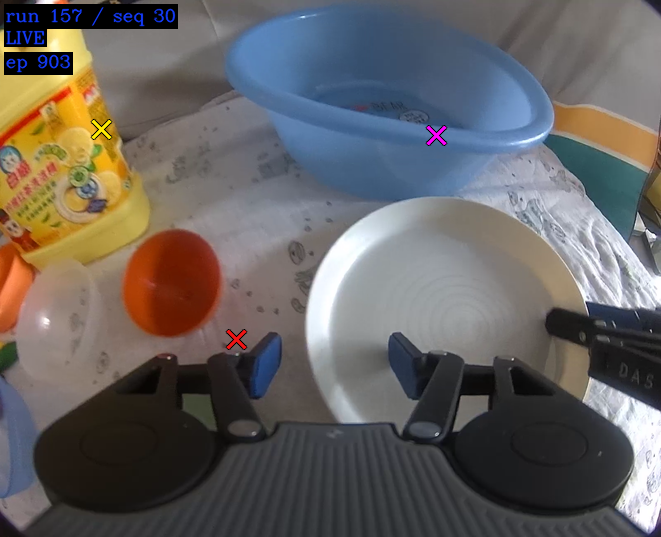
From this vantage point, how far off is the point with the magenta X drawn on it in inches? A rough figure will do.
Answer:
6
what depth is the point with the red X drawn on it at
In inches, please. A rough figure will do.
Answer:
7
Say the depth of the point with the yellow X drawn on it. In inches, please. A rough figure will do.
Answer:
6
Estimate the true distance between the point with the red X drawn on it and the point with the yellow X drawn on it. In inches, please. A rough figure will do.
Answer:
7
